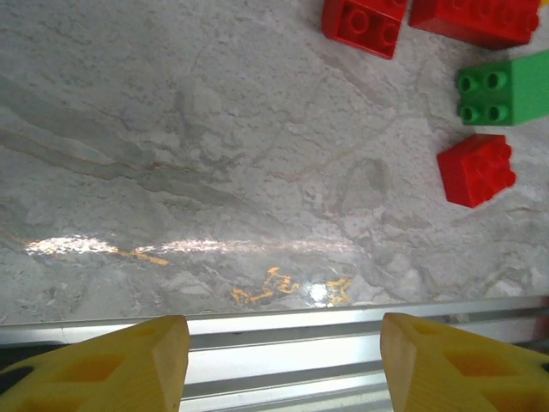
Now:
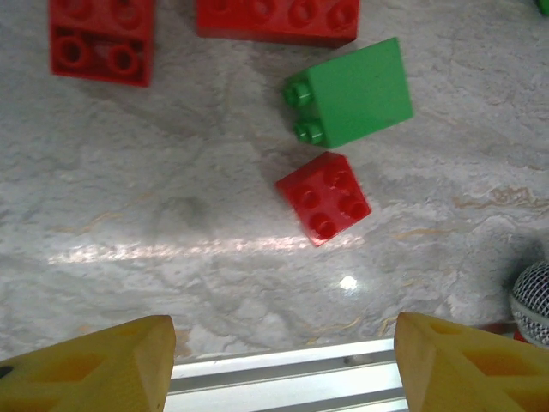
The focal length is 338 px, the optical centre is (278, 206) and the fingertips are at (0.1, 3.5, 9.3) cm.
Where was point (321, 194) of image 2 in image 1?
[486, 164]
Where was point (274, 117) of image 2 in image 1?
[445, 100]
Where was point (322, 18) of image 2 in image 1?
[515, 23]
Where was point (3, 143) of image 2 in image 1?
[254, 93]
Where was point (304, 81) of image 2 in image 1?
[504, 70]
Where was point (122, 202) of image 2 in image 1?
[328, 157]
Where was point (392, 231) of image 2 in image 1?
[505, 206]
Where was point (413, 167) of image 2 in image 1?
[527, 155]
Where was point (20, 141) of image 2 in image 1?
[266, 93]
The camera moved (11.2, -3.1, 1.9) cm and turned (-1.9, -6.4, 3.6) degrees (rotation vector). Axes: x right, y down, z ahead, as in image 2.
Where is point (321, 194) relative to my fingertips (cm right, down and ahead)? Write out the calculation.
Same point in image 1: (486, 164)
Lens distortion: small
Without the rotation = (486, 164) rotated by (1.9, 6.4, -3.6) degrees = (540, 133)
Parallax in x = 540 - 321 = 219 px
Pixels from centre = 540 - 278 = 262 px
Depth = (focal length * move right - pixels from centre * move ahead) / parallax = (338 * 11.2 - 262 * 1.9) / 219 = (3785.6 - 497.8) / 219 = 3287.8 / 219 = 15.0 cm
Right of the camera = (x - centre x) * depth / focal length = (321 - 278) * 15.0 / 338 = 1.9 cm
Down from the camera = (y - centre y) * depth / focal length = (194 - 206) * 15.0 / 338 = -0.5 cm
Offset = (right, down, depth) - fingertips = (1.9, -0.5, 15.0) - (0.1, 3.5, 9.3) = (1.8, -4.0, 5.7) cm
Would closing now pinch that exact spot? no
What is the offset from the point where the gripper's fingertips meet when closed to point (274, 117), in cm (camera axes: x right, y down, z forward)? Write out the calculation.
Same point in image 1: (445, 100)
Lens distortion: small
Without the rotation = (445, 100) rotated by (1.9, 6.4, -3.6) degrees = (489, 68)
Parallax in x = 489 - 274 = 215 px
Pixels from centre = 489 - 278 = 211 px
Depth = (focal length * move right - pixels from centre * move ahead) / parallax = (338 * 11.2 - 211 * 1.9) / 215 = (3785.6 - 400.9) / 215 = 3384.7 / 215 = 15.7 cm
Right of the camera = (x - centre x) * depth / focal length = (274 - 278) * 15.7 / 338 = -0.2 cm
Down from the camera = (y - centre y) * depth / focal length = (117 - 206) * 15.7 / 338 = -4.1 cm
Offset = (right, down, depth) - fingertips = (-0.2, -4.1, 15.7) - (0.1, 3.5, 9.3) = (-0.3, -7.6, 6.4) cm
Would closing now pinch that exact spot? no
